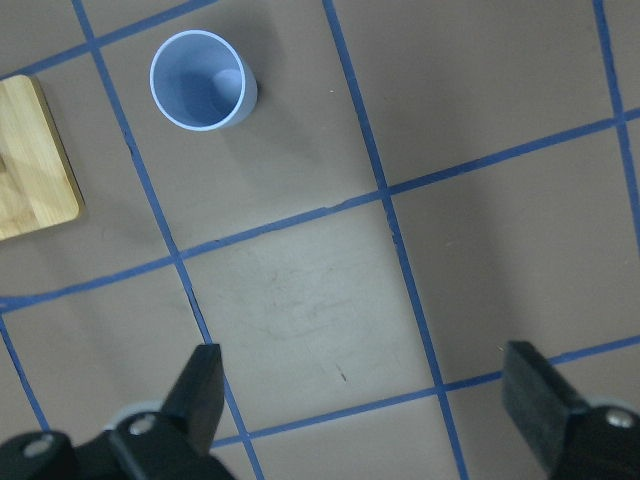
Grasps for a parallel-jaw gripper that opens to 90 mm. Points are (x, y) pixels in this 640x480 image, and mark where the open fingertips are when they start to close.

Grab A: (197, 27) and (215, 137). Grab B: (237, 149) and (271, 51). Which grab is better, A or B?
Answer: A

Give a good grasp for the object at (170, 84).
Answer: [[191, 135], [217, 29]]

